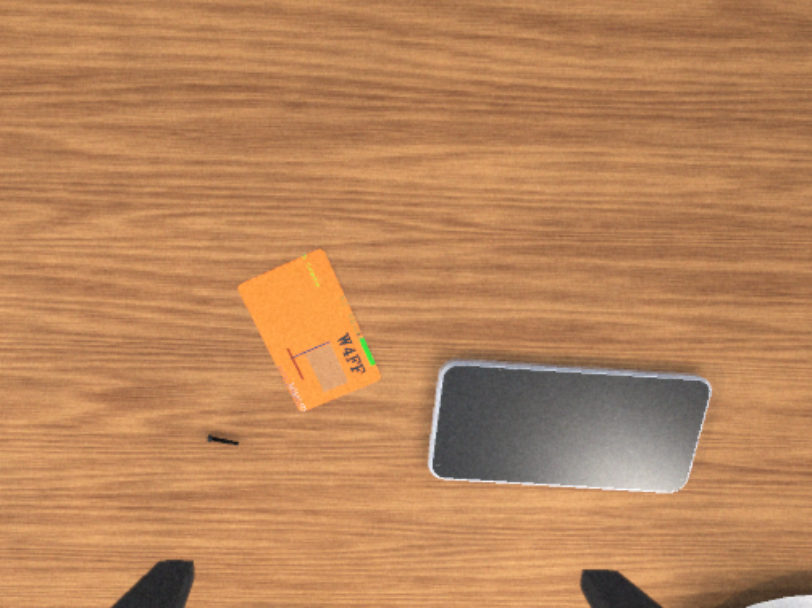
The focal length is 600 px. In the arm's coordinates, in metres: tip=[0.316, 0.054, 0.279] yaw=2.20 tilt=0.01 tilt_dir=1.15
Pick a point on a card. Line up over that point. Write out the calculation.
Card: pixel (310, 329)
Spot straight below the gripper: (355, 293)
Gap right in the picture ≈ -0.026 m
Gap up in the picture ≈ -0.022 m
Picture right, in the arm's axes = (cos(yaw), sin(yaw)) = (cos(2.20), sin(2.20)) = (-0.589, 0.808)
Picture up, in the arm's axes = (-sin(yaw), cos(yaw)) = (-0.808, -0.589)
Move = gap right × picture right + gap up × picture up = -0.026 × (-0.589, 0.808) + (-0.022) × (-0.808, -0.589) = (0.033, -0.008) m
Goal = tip + move = (0.316, 0.054) + (0.033, -0.008) = (0.349, 0.046) m
Length of the move = √(0.033² + (-0.008)²) = 0.034 m
Already lined up (within 0.02 m)? 0.034 ≥ 0.02, so no
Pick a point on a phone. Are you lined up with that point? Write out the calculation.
Phone: pixel (565, 424)
Spot straight below the gripper: (355, 293)
Gap right in the picture ≈ 0.127 m
Gap up in the picture ≈ -0.075 m
Picture right, in the arm's axes = (cos(yaw), sin(yaw)) = (cos(2.20), sin(2.20)) = (-0.589, 0.808)
Picture up, in the arm's axes = (-sin(yaw), cos(yaw)) = (-0.808, -0.589)
Move = gap right × picture right + gap up × picture up = 0.127 × (-0.589, 0.808) + (-0.075) × (-0.808, -0.589) = (-0.014, 0.147) m
Goal = tip + move = (0.316, 0.054) + (-0.014, 0.147) = (0.302, 0.201) m
Length of the move = √((-0.014)² + 0.147²) = 0.148 m
Lined up (within 0.02 m)? 0.148 ≥ 0.02, so no
